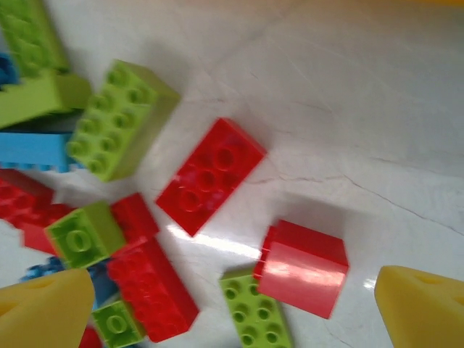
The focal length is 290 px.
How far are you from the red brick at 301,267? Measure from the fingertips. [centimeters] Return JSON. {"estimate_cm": 5.9}
